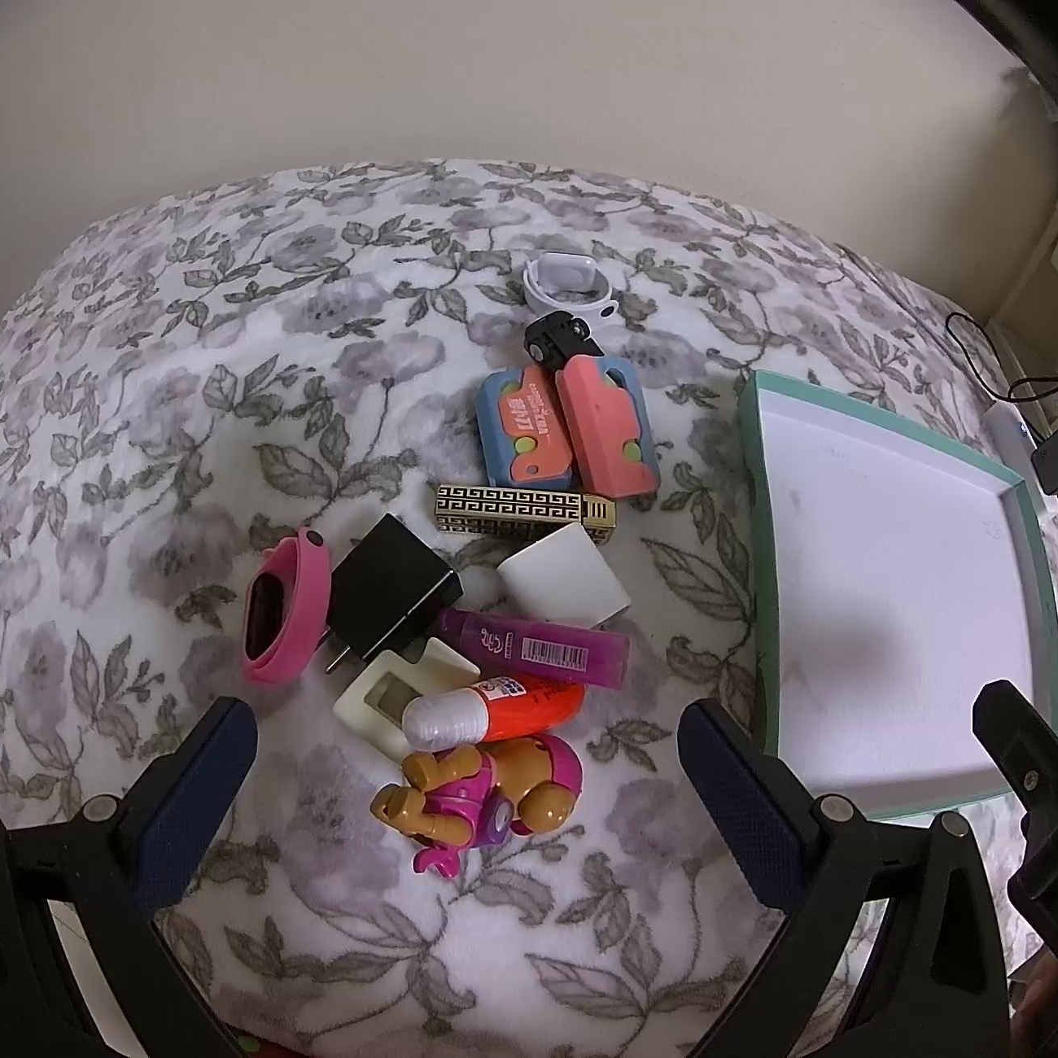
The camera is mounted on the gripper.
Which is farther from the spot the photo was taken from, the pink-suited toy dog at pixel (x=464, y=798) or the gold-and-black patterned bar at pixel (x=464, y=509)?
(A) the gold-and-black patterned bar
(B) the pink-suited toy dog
A
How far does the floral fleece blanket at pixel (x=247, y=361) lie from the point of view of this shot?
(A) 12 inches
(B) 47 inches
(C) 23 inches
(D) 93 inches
A
